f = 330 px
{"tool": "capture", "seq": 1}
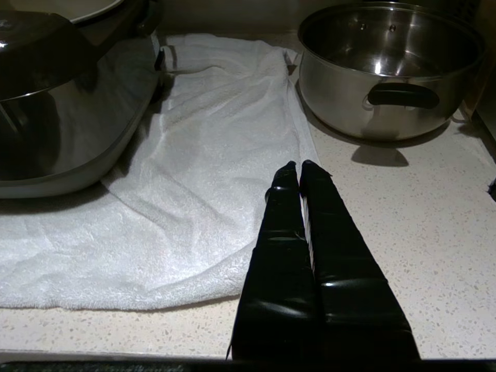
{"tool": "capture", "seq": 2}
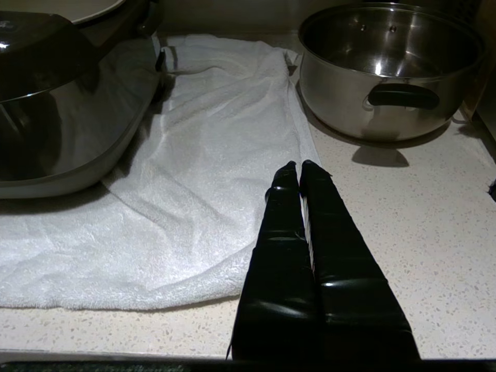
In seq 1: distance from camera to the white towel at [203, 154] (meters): 0.454
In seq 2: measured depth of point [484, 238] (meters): 0.337
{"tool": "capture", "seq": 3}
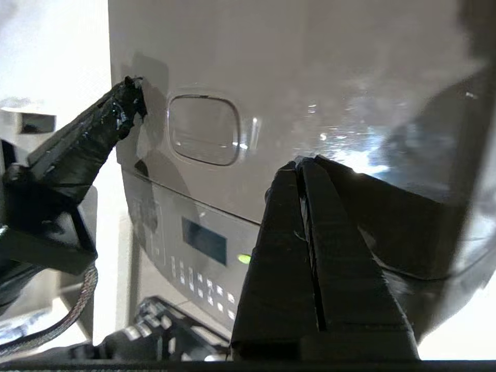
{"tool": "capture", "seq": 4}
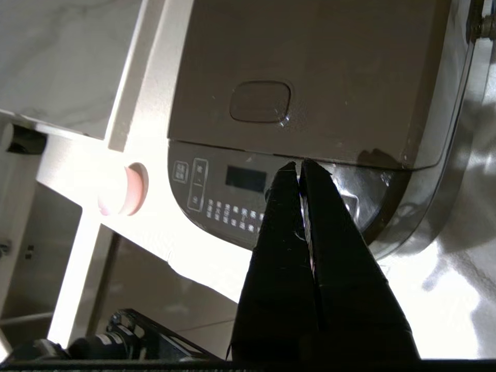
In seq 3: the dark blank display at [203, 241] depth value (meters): 0.195
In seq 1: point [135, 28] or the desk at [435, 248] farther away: point [135, 28]
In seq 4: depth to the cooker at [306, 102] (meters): 0.228
